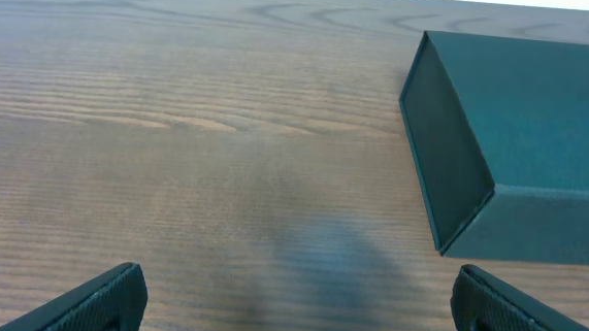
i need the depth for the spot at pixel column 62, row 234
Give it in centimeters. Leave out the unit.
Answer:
23.4
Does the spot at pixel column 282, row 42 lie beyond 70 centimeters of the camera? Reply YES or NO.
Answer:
NO
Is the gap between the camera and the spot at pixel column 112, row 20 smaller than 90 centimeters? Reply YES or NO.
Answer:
YES
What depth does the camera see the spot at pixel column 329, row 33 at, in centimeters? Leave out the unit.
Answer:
44.7
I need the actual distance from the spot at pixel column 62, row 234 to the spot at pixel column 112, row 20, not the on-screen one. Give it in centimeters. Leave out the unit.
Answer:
31.6
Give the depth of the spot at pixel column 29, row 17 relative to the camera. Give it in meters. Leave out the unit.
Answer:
0.418
